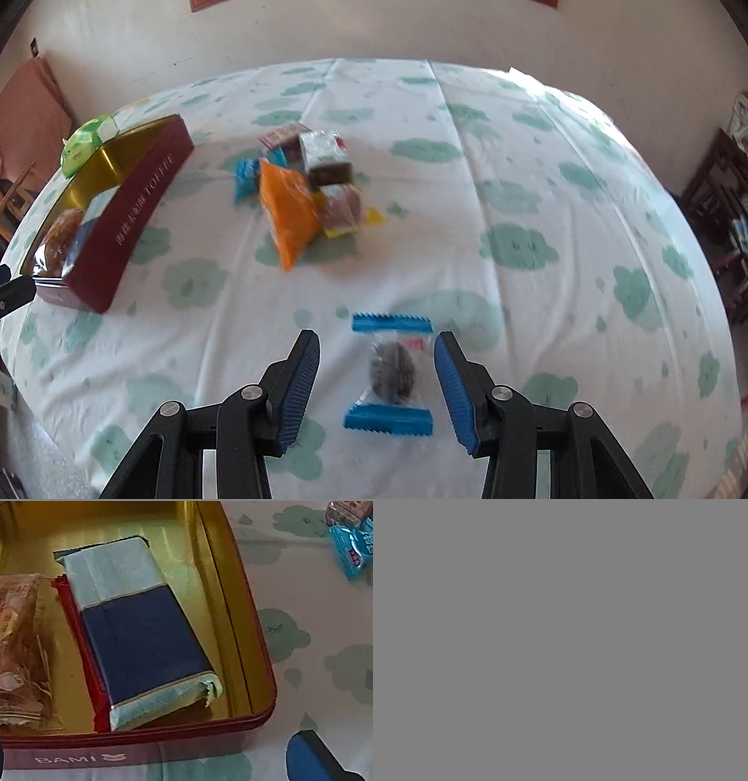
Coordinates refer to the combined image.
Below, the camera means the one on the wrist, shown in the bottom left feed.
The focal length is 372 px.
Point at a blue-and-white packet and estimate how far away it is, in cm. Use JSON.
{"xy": [142, 626], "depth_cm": 19.3}
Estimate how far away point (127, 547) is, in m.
0.225
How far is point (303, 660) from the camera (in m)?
0.212
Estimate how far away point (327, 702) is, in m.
0.196
